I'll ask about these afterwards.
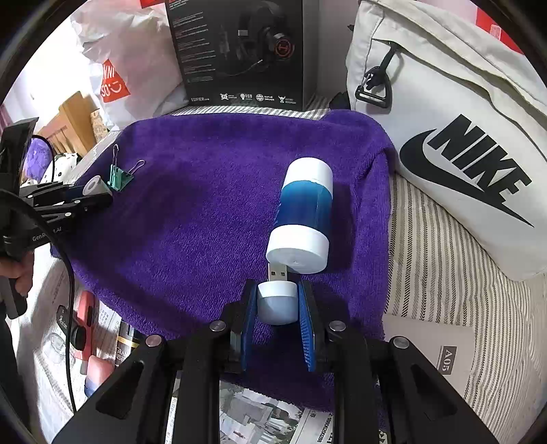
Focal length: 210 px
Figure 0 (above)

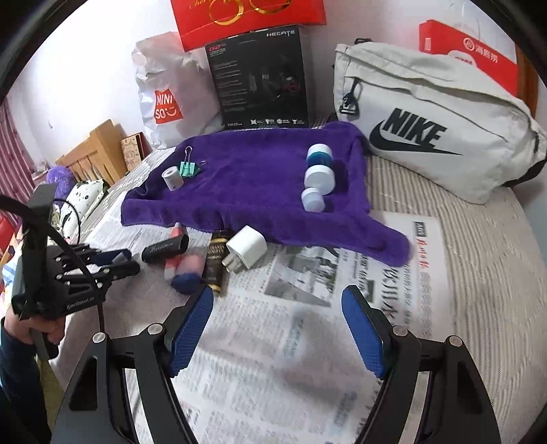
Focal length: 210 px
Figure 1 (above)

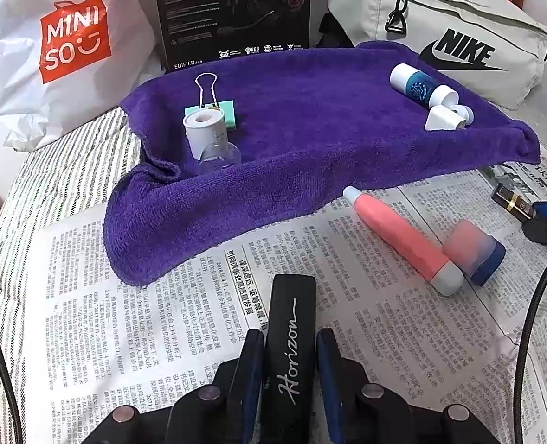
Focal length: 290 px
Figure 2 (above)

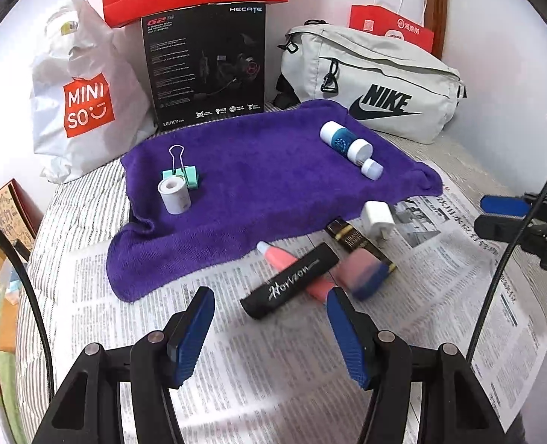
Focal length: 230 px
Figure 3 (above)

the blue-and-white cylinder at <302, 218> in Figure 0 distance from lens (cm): 11.7
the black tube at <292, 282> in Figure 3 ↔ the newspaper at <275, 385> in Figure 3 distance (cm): 7.6
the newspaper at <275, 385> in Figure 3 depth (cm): 12.5
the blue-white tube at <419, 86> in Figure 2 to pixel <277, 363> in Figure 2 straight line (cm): 29.3
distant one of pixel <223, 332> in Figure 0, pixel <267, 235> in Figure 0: pixel <267, 235> in Figure 0
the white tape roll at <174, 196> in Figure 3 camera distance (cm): 21.3
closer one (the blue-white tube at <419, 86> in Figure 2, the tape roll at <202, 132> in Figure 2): tape roll
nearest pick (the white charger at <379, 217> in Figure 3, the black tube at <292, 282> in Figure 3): black tube
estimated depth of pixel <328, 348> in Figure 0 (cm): 6.9
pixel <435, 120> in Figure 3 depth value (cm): 34.1
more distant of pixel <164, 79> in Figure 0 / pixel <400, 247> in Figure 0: pixel <164, 79> in Figure 0
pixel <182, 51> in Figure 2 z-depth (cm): 33.3
